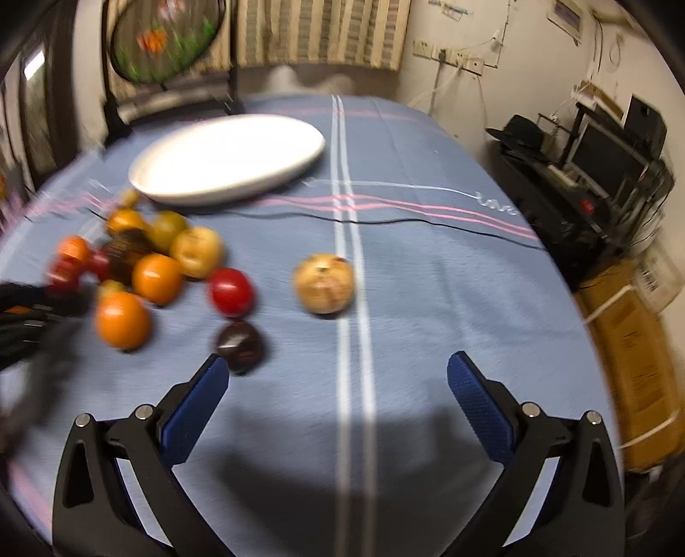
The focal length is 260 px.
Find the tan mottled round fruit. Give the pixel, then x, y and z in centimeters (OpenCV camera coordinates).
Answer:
(324,283), at (-0.8, 0.2, 15.4)

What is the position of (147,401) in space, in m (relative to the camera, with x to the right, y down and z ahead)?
(-0.115, 0.073, 0.114)

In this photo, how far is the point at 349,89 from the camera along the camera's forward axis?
92.1cm

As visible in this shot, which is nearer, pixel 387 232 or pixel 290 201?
pixel 387 232

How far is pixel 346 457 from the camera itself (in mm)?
111

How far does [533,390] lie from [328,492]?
14.5 centimetres

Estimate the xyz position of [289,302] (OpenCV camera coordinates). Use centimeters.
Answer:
(-3.3, 1.5, 17.4)

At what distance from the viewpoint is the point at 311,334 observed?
0.158 meters

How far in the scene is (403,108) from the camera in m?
0.536

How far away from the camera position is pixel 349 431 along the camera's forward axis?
0.121m

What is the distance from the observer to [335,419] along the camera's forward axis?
0.409 feet

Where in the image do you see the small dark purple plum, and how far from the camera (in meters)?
(239, 343), 0.131 meters

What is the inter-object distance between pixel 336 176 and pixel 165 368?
250mm

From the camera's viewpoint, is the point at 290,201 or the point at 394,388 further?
the point at 290,201

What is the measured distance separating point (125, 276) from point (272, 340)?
12.5 cm

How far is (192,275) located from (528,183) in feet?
3.483

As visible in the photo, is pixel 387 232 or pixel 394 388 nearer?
pixel 394 388

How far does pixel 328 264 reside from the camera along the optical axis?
0.532 feet

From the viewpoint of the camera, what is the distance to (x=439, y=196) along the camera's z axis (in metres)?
0.263
